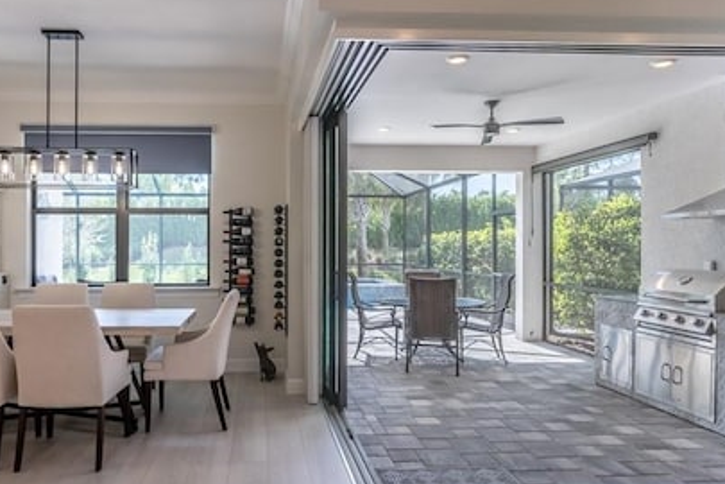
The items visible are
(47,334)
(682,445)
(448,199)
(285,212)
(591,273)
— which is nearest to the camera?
(47,334)

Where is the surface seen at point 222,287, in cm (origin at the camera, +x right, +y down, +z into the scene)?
(-133, 43, 569)

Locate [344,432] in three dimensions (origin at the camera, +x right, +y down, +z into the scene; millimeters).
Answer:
(-122, 1213, 3902)

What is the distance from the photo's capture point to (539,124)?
239 inches

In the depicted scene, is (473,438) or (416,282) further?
(416,282)

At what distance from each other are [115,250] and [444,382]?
3.32 m

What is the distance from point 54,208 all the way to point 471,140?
475 centimetres

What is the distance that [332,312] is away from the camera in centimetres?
468

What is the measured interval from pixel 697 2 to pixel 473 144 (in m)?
4.92

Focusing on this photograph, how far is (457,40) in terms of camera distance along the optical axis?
2790 millimetres

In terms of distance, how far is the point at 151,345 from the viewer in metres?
4.61

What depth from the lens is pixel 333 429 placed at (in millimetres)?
4000

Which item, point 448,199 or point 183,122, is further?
point 448,199

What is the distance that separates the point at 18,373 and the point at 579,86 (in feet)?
15.2

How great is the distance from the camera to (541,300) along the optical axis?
26.5 ft

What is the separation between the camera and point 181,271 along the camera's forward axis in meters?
5.76

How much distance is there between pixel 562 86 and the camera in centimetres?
520

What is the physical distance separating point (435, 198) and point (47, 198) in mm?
5625

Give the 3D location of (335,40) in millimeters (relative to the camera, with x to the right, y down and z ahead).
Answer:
(-126, -903, 2742)

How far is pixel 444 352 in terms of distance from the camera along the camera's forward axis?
707cm

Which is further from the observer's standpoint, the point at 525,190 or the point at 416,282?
the point at 525,190

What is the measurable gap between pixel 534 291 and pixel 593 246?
3.85 ft

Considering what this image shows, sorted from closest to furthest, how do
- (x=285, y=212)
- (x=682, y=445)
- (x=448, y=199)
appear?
(x=682, y=445) → (x=285, y=212) → (x=448, y=199)
